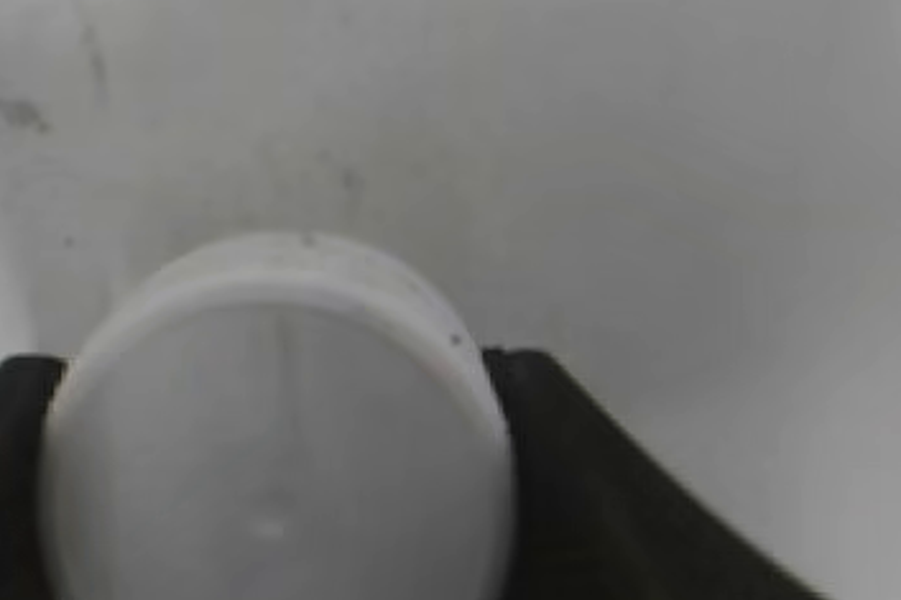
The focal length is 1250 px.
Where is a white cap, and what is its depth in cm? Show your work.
Position in the image: (279, 483)
Opposite edges: (42, 490), (514, 490)
Apparent size = 514 - 42 = 472 px
True size ≈ 3.8 cm
Depth = focal length * true size / apparent size = 1250 * 3.8 / 472 = 10.1 cm
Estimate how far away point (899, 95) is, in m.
0.114
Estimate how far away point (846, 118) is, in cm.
11.5
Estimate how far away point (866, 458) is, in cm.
12.6
